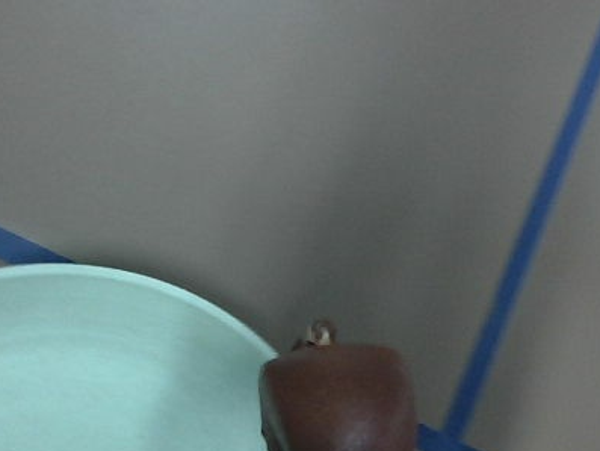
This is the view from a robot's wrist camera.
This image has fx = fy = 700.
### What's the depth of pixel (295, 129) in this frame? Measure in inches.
The estimated depth of pixel (295, 129) from the camera is 10.8 inches.

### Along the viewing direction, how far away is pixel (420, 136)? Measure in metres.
The distance between the lens and pixel (420, 136) is 0.290 metres.

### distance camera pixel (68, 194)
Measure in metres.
Relative to the camera, pixel (68, 194) sits at a depth of 0.245 metres.

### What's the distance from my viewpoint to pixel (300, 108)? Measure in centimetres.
Pixel (300, 108) lies at roughly 27.5 centimetres from the camera.

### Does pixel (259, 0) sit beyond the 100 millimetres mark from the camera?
Yes.

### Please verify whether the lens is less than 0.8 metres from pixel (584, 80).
Yes.

